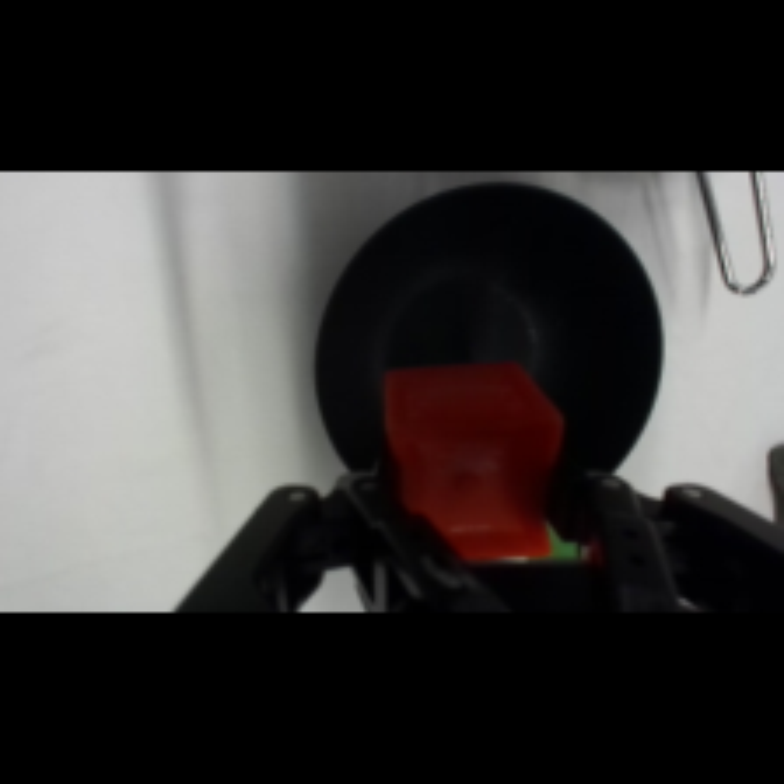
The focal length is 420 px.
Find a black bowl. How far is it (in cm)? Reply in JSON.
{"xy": [533, 278], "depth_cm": 24.9}
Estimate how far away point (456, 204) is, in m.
0.202
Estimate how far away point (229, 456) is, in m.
0.274
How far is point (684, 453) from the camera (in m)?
0.293
